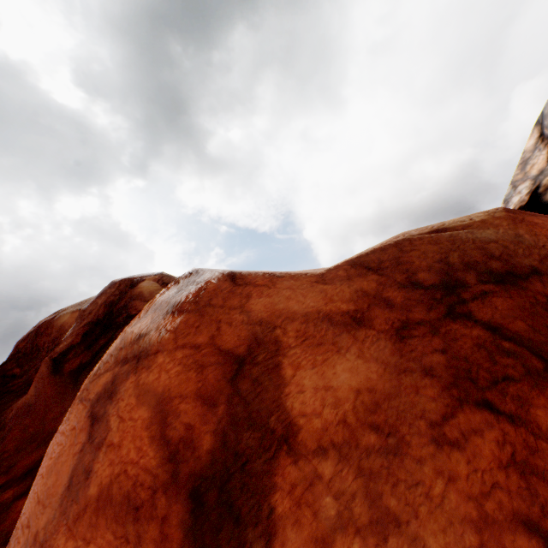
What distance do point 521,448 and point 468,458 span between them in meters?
0.39

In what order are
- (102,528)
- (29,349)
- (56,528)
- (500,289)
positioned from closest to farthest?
(102,528) < (56,528) < (500,289) < (29,349)

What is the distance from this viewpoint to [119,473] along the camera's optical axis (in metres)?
2.24

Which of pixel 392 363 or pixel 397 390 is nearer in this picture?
pixel 397 390

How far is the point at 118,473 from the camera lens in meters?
2.24

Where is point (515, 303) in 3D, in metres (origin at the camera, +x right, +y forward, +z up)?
(2.67, 3.04, -0.33)

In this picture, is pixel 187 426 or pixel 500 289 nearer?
pixel 187 426

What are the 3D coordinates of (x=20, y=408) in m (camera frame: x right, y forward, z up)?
(-5.63, 6.07, -2.99)

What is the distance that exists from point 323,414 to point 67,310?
11929mm

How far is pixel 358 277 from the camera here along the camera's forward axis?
404 cm

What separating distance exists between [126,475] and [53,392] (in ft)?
17.2

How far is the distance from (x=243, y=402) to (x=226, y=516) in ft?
2.41

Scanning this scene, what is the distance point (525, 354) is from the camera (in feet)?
8.58

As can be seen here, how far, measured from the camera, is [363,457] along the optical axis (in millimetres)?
2150

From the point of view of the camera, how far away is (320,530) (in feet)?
5.76

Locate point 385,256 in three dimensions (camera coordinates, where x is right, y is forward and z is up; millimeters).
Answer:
(1703, 4176, 268)

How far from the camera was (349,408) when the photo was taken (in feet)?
8.21

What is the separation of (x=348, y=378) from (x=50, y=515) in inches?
117

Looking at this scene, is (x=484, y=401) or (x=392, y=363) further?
(x=392, y=363)

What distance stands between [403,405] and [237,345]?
5.68ft

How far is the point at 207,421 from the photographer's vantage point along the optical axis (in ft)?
7.36

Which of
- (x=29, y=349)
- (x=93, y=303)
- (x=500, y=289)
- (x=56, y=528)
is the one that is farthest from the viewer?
(x=29, y=349)

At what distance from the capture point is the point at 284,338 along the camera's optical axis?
3.05m
